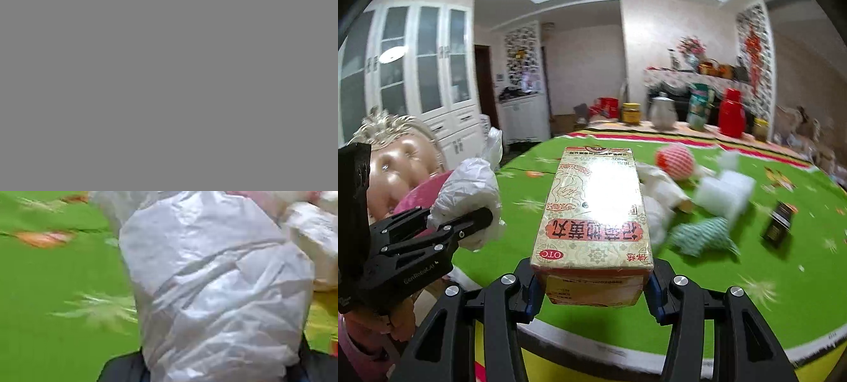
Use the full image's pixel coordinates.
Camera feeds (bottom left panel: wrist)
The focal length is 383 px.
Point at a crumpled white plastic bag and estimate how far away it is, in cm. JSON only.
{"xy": [215, 283], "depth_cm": 8.6}
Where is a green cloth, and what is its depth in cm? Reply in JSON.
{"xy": [10, 295], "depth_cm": 27.3}
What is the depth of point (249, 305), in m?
0.084
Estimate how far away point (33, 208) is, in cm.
41.8
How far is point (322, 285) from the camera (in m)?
0.291
